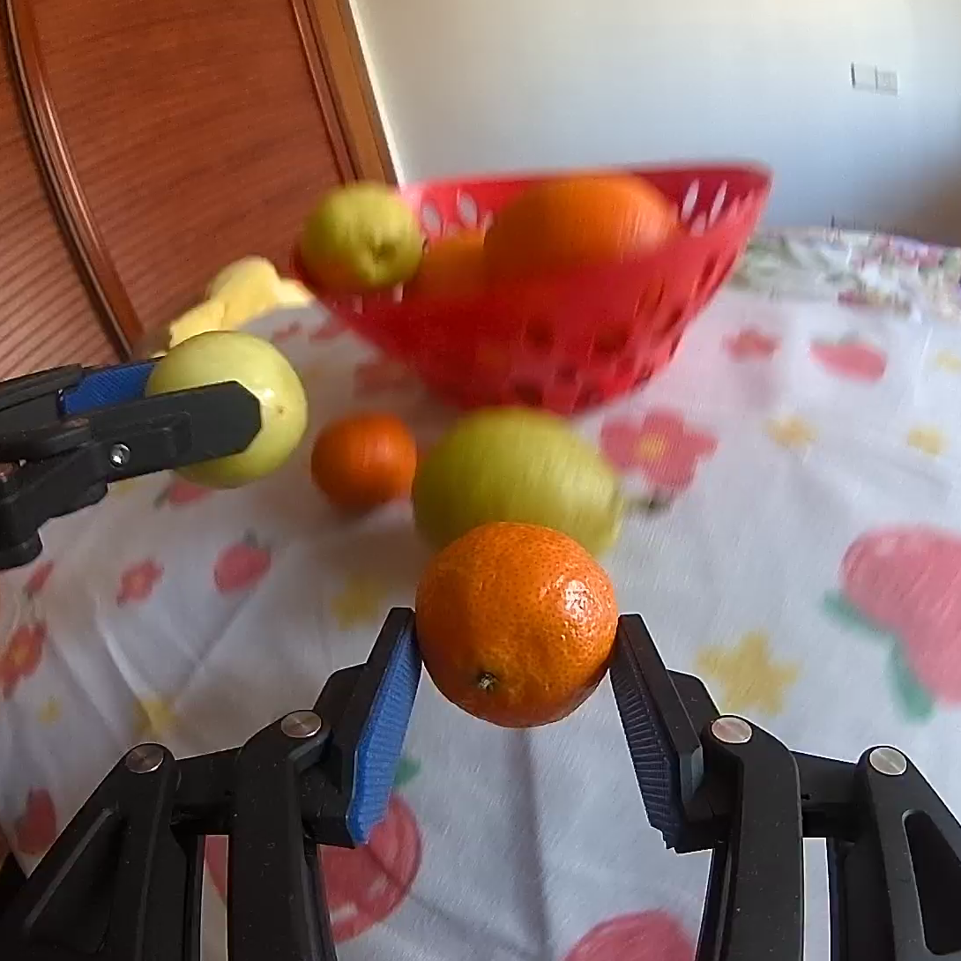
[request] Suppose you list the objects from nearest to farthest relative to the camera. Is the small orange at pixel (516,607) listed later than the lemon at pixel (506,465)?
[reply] No.
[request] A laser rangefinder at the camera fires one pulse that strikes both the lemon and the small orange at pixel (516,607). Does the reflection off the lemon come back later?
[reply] Yes.
